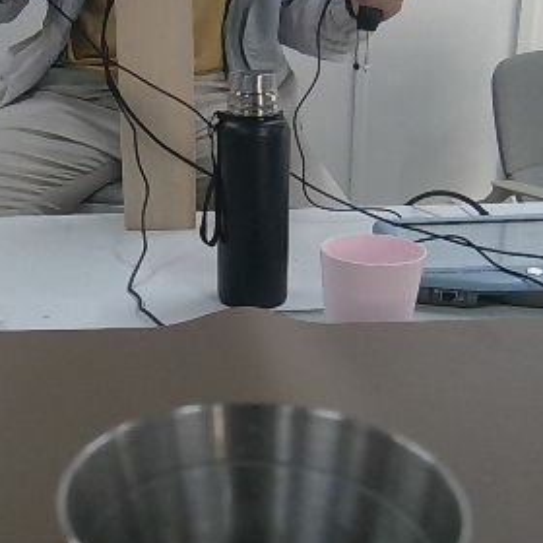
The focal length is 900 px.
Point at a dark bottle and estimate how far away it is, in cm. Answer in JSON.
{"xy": [255, 140], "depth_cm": 84.0}
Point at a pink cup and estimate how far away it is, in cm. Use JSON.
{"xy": [371, 272], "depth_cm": 63.2}
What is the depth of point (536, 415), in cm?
45.6
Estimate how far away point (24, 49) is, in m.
1.564
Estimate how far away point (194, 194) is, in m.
1.170
